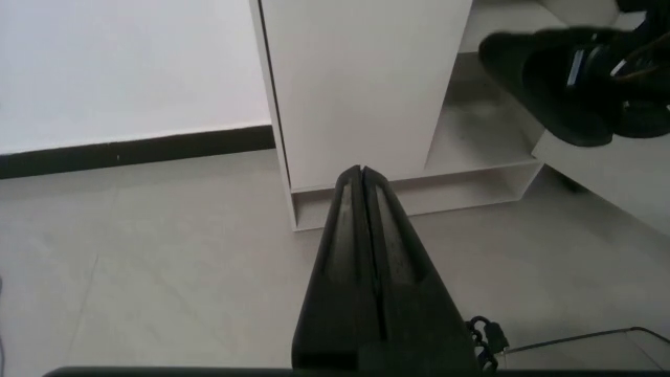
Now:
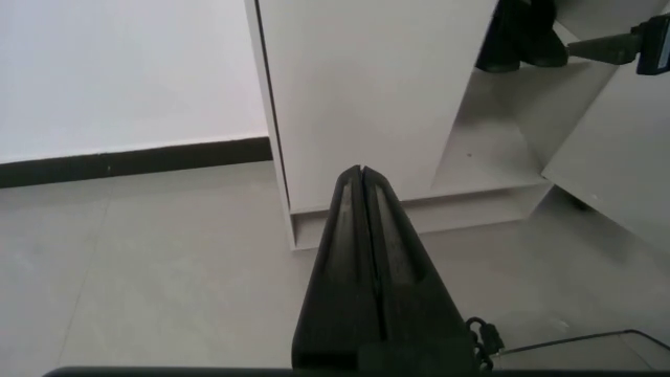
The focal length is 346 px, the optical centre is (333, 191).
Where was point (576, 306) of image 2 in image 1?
[566, 280]
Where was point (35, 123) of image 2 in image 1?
[48, 113]
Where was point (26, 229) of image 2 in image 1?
[41, 216]
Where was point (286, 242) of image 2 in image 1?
[287, 223]
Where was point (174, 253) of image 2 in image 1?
[181, 236]
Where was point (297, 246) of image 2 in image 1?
[299, 227]
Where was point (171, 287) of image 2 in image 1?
[179, 267]
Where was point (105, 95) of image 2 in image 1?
[114, 86]
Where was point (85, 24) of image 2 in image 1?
[96, 17]
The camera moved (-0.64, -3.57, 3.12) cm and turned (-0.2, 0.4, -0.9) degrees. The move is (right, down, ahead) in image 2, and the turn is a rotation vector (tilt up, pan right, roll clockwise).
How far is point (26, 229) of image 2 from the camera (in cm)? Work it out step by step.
In image 1: (41, 216)
Lens distortion: small
With the camera's turn undone = (41, 216) rotated by (0.2, -0.4, 0.9) degrees = (37, 210)
Shift in y = 210 − 229 = -19 px
Pixels from centre = 210 − 191 = 19 px
Depth = (focal length × move down − pixels from centre × move ahead) / shift = (346 × (-3.57) − 19 × 3.12) / (-19) = (-1235.22 − 59.28) / (-19) = -1294.5 / (-19) = 68.1 cm
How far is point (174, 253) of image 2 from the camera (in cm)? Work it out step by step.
In image 1: (181, 236)
Lens distortion: small
With the camera's turn undone = (181, 236) rotated by (0.2, -0.4, 0.9) degrees = (177, 232)
Shift in y = 232 − 253 = -21 px
Pixels from centre = 232 − 191 = 41 px
Depth = (focal length × move down − pixels from centre × move ahead) / shift = (346 × (-3.57) − 41 × 3.12) / (-21) = (-1235.22 − 127.92) / (-21) = -1363.14 / (-21) = 64.9 cm
